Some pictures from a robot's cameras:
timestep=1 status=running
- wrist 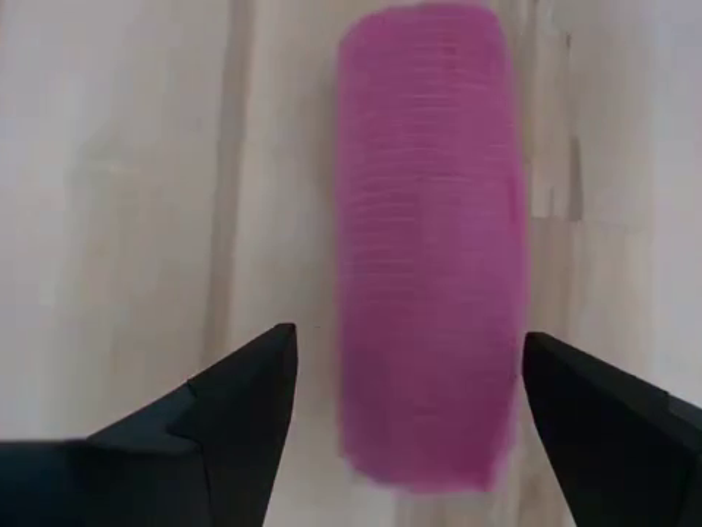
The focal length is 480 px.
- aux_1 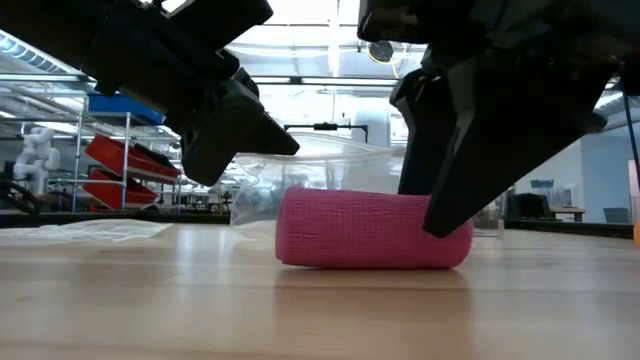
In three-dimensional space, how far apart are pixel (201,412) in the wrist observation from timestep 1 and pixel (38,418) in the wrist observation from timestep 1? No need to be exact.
3 inches

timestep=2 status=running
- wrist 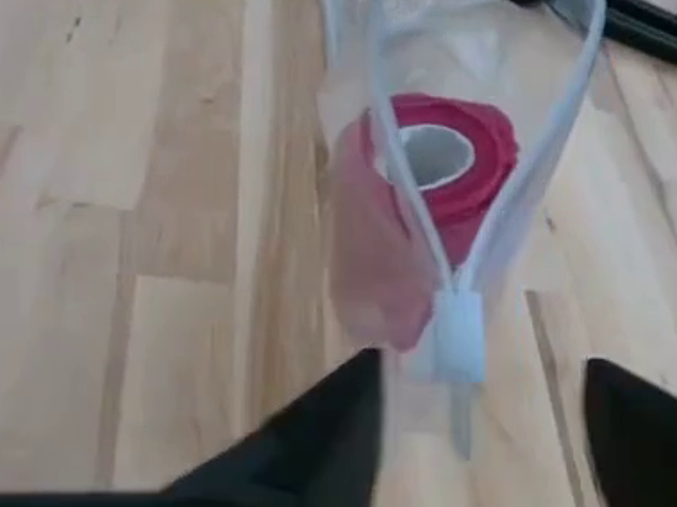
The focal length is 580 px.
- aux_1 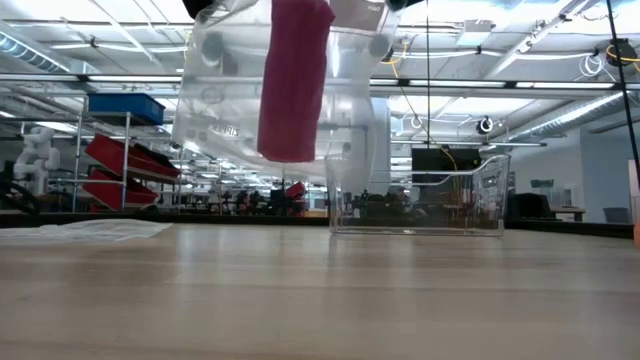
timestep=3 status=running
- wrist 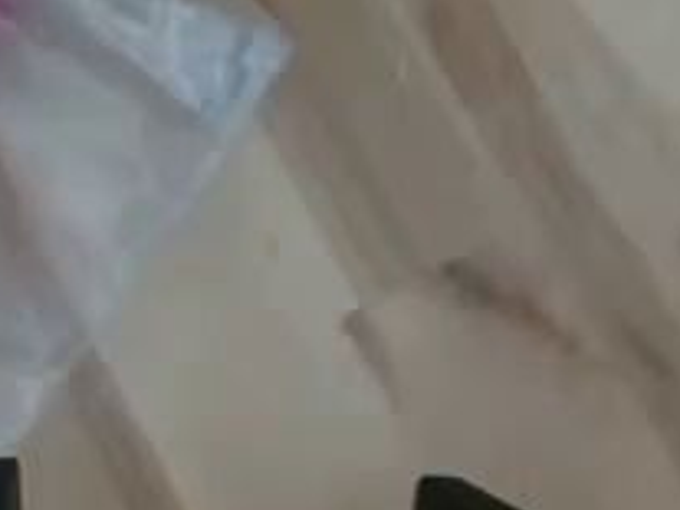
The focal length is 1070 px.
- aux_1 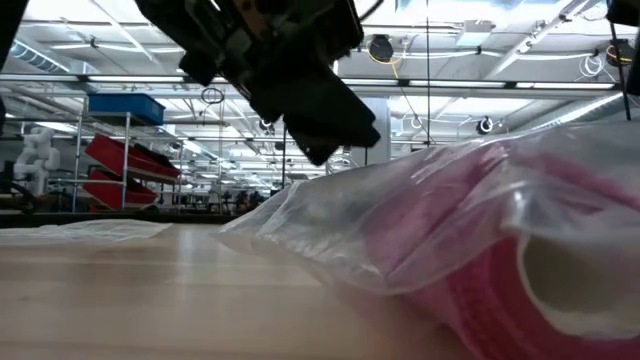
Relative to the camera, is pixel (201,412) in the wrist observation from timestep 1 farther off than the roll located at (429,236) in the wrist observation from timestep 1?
No

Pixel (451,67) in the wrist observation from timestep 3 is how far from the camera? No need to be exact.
9 inches

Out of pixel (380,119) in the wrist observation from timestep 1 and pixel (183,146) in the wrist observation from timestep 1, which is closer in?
Pixel (380,119) in the wrist observation from timestep 1

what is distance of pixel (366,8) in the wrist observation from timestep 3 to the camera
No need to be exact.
9 inches

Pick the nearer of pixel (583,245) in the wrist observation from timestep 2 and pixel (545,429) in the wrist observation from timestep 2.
Pixel (545,429) in the wrist observation from timestep 2

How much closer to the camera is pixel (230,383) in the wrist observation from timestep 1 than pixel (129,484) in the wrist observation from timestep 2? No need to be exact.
6 inches

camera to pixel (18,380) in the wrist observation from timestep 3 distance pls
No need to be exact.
8 inches

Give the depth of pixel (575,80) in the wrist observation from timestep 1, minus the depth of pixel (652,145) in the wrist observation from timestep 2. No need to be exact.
-14 inches

